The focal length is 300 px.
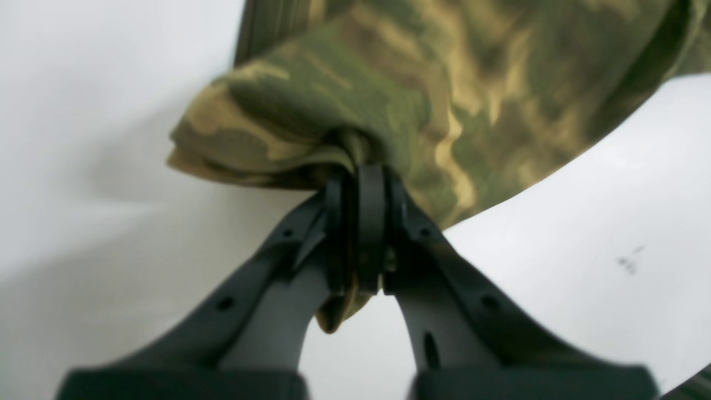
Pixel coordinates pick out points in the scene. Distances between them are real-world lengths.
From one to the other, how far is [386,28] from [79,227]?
0.608ft

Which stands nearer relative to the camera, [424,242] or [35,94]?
[424,242]

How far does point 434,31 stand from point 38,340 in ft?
0.868

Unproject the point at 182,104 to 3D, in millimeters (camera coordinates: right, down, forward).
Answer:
(-88, -49, 148)

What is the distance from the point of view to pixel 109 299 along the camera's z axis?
15.8 cm

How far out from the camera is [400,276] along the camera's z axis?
3.74 inches

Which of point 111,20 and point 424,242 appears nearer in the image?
point 424,242

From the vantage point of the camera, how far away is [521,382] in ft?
0.128

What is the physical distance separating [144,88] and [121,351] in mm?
139

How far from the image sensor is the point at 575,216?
183 mm

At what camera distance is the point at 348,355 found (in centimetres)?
16.5

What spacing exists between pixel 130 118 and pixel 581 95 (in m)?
0.240

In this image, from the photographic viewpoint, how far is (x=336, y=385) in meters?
0.166

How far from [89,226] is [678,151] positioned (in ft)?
1.102

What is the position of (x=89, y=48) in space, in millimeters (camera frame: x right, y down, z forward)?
(-132, -75, 143)

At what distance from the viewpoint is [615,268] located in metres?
0.184

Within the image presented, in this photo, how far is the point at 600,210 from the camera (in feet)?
0.600

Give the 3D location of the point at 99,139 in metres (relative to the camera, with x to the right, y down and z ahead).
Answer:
(-0.131, -0.032, 0.149)

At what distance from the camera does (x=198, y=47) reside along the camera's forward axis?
0.146 m

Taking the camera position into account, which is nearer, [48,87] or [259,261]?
[259,261]

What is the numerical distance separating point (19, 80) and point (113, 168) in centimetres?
6.0
